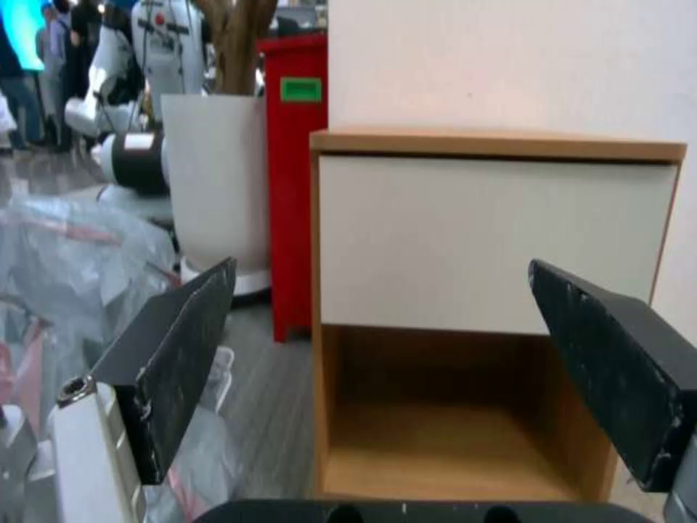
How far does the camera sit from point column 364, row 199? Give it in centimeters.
36.2 centimeters, roughly.
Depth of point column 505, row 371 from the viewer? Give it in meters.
Roughly 0.747 meters.
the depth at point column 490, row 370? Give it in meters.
Maybe 0.751 meters.
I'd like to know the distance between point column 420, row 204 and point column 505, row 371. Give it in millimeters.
My estimate is 517 millimeters.
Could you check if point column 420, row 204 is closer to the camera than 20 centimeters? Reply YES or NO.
NO.
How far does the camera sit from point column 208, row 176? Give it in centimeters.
Point column 208, row 176 sits about 92.8 centimeters away.
